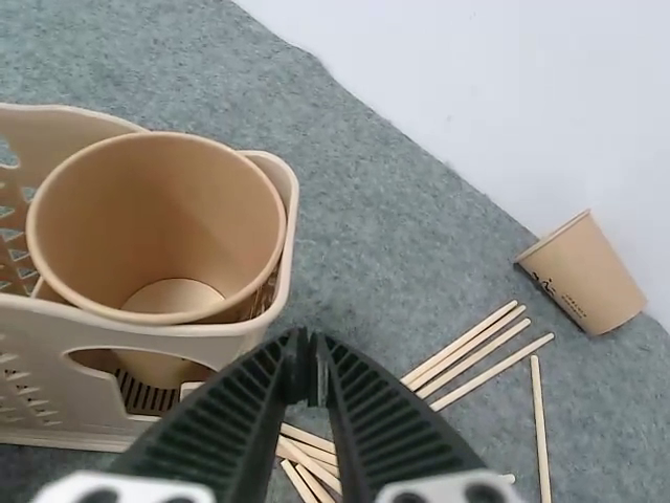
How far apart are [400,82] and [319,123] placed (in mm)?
94

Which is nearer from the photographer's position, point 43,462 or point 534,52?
point 43,462

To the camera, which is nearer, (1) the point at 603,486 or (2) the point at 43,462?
(2) the point at 43,462

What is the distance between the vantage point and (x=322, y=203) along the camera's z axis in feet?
1.426

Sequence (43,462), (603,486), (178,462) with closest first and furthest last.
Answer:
(178,462) < (43,462) < (603,486)

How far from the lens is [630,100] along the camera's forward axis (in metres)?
0.389

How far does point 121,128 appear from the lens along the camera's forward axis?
0.633 feet

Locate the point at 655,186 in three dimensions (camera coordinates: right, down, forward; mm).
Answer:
(283, -54, 415)

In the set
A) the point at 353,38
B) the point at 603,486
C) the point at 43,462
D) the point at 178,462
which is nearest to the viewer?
the point at 178,462

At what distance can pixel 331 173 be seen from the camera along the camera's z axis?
458 mm

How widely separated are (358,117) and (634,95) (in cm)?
25.2

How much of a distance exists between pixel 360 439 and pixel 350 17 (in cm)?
48.1

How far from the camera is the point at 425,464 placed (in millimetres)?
83

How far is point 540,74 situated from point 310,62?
248mm

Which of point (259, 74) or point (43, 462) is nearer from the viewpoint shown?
point (43, 462)

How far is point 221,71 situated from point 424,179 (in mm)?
236

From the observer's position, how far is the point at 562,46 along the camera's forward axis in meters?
0.395

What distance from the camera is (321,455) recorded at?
290 millimetres

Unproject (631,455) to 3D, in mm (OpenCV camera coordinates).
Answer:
(246, 170, 389)

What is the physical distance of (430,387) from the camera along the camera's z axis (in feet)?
1.181

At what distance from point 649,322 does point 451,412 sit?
257mm

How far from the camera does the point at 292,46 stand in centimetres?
54.6

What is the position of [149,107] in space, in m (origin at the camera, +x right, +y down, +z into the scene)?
(-0.164, -0.126, 0.431)
